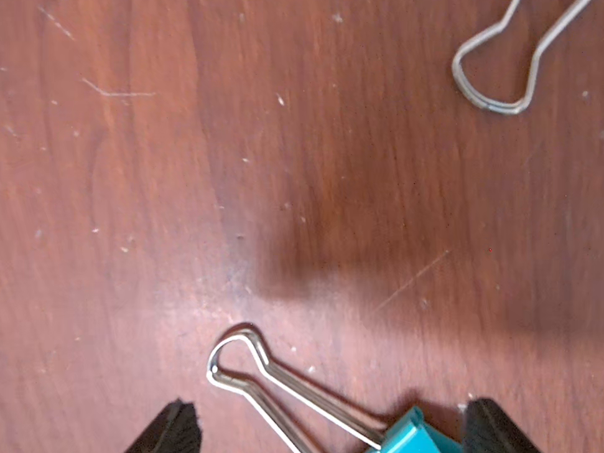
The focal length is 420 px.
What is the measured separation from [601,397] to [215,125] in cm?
12.8

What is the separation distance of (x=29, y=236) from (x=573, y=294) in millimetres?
157

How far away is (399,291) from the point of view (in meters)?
0.116

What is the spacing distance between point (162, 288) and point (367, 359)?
6.4cm

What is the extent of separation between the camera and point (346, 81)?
0.331 feet

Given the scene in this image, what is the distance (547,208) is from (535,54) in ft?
0.117

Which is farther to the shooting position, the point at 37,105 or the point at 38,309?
the point at 38,309

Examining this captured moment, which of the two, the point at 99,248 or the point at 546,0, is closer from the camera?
the point at 546,0

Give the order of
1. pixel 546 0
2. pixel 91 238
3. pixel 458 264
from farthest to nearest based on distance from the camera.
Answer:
pixel 91 238, pixel 458 264, pixel 546 0

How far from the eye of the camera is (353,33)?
0.097 m

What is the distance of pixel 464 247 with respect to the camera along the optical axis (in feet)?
0.355

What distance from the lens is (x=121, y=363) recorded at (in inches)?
5.64

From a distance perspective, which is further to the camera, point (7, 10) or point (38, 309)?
point (38, 309)

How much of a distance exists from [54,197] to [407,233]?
4.02 inches

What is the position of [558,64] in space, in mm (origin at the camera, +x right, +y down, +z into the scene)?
(60, -35, 90)

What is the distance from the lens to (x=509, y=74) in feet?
0.302

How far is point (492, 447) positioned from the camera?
0.298 feet

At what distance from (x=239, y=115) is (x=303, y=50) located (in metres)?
0.023

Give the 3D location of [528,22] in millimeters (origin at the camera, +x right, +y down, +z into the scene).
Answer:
(52, -43, 88)

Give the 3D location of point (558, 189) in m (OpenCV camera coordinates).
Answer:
(0.064, -0.009, 0.099)

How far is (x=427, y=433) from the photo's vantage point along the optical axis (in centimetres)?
12.0

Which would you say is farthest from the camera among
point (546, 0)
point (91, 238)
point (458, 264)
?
point (91, 238)

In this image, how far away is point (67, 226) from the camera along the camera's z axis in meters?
0.131
